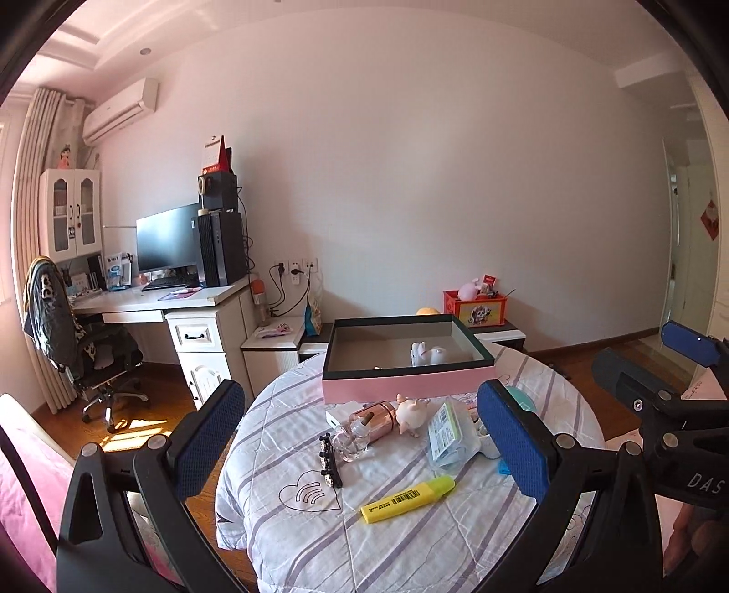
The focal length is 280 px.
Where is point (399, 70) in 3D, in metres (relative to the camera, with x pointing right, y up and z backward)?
(0.253, 1.418, -1.287)

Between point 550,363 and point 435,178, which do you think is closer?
point 435,178

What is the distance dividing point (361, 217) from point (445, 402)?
1.34 m

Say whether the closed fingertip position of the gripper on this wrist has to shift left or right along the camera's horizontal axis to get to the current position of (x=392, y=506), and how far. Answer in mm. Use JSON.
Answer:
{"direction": "right", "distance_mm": 34}

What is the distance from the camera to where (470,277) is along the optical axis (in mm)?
1610

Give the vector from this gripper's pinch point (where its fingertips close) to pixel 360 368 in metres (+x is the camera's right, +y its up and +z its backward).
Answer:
(0.004, -0.094, -0.396)

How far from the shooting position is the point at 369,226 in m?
1.54

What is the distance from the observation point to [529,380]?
425 mm

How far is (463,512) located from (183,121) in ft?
7.37

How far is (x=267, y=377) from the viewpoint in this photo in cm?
136.1

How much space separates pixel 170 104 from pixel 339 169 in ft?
4.66

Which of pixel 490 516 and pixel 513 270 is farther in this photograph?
pixel 513 270

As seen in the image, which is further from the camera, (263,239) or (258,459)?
(263,239)

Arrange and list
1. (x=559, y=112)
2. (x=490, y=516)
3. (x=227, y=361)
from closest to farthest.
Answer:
1. (x=490, y=516)
2. (x=227, y=361)
3. (x=559, y=112)

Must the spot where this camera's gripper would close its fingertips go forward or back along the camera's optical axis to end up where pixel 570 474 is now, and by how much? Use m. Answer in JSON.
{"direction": "back", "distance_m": 0.083}

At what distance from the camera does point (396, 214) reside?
152.1cm

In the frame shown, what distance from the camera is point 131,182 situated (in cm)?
143.7

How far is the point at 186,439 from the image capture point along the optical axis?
67mm

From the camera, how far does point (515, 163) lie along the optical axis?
1423mm

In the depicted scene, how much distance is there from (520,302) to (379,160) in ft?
4.14

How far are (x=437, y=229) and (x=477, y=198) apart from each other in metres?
0.33

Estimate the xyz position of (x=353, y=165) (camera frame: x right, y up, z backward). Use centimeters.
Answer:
(-2.8, 76.1, -145.4)

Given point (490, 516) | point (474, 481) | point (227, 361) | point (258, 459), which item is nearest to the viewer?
point (490, 516)

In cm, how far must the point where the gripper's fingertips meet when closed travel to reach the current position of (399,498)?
20.2

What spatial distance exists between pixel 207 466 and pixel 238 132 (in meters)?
1.84

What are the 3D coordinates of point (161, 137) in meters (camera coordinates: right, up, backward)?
(-1.395, 1.153, -1.365)

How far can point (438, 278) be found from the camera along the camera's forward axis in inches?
63.44
